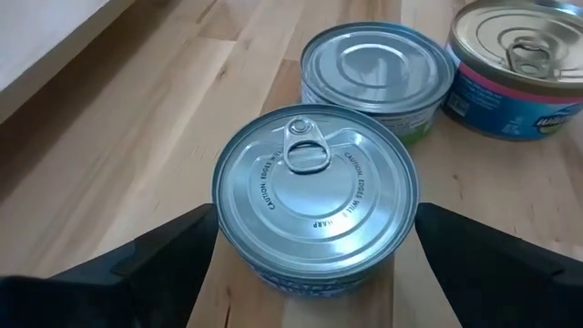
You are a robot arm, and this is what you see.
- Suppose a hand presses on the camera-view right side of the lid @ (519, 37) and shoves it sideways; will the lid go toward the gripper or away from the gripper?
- Toward the gripper
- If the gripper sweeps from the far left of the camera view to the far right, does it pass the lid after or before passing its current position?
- After
